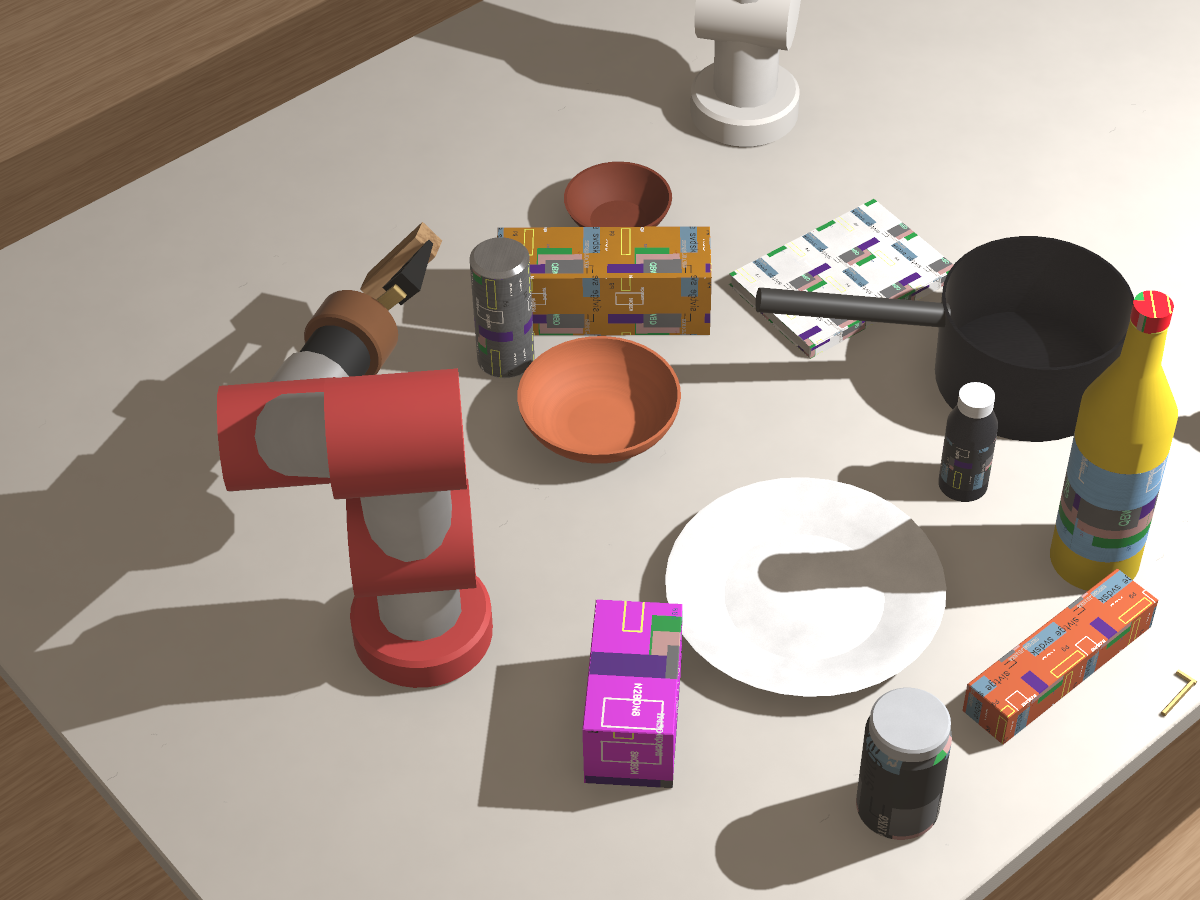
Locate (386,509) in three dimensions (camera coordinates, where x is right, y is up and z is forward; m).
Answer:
(-0.158, -0.044, 1.677)

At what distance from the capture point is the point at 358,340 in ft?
6.356

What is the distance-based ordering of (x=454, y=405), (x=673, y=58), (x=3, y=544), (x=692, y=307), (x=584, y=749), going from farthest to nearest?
(x=673, y=58)
(x=692, y=307)
(x=3, y=544)
(x=584, y=749)
(x=454, y=405)

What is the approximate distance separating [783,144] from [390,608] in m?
0.740

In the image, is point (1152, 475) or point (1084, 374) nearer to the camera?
point (1152, 475)

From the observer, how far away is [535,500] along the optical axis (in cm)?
198.4

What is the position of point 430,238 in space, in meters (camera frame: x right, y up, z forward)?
(-0.153, 0.190, 2.039)

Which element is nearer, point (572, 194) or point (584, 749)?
point (584, 749)

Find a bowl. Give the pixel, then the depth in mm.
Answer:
[599,399], 2058 mm

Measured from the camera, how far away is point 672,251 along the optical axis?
82.07 inches

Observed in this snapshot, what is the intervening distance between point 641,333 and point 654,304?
0.040 meters

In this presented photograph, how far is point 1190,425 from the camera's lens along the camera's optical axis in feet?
6.667

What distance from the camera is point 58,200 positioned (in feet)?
10.899

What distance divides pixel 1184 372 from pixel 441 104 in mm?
805

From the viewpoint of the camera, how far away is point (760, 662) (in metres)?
1.850

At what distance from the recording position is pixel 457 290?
216.2cm

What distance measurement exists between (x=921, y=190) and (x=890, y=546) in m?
0.473

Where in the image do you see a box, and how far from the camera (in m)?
[632,694], 1.752 m

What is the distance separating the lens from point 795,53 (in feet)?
7.865
